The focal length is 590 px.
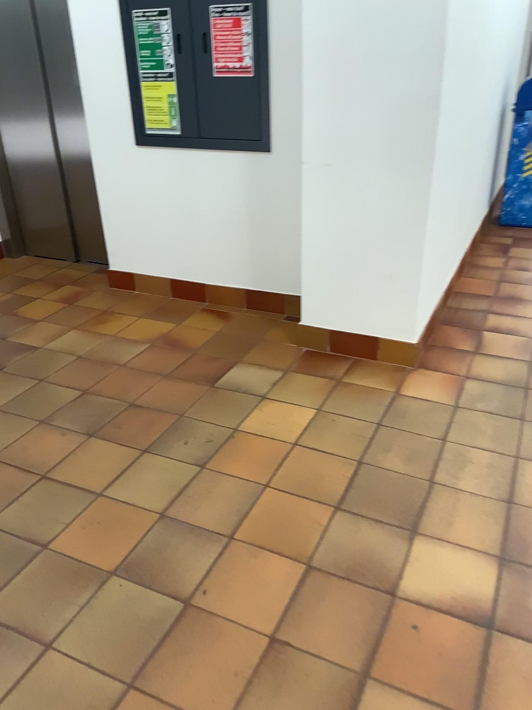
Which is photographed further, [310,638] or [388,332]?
[388,332]

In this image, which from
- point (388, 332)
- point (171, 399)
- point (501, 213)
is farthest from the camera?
point (501, 213)

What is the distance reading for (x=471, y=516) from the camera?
1.83 m

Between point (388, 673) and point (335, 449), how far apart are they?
0.86 metres

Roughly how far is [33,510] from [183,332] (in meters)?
1.35

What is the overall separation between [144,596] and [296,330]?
168 centimetres

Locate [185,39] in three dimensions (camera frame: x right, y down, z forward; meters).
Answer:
(-0.38, -1.48, 2.82)

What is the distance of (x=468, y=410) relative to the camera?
2355 millimetres

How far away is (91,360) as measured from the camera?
2.82 metres

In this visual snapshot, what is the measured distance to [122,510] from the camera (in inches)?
74.4

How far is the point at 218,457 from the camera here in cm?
212

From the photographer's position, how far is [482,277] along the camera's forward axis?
3.66 m

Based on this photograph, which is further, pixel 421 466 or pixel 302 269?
pixel 302 269

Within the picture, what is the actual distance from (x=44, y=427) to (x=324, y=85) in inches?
68.3

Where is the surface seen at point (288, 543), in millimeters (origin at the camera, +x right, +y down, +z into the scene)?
(69, 583, 1750)

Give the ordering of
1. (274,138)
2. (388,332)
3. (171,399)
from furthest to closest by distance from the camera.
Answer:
(274,138) > (388,332) > (171,399)

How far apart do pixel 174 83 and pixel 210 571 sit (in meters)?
2.35

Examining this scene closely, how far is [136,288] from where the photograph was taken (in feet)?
11.8

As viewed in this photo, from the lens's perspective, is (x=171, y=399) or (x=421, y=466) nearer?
(x=421, y=466)

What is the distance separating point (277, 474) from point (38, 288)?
239 centimetres

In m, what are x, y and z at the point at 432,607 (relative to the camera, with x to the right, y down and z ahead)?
(0.44, 0.68, 1.55)

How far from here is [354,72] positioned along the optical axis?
2250 mm

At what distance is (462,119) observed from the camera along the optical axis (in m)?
2.53
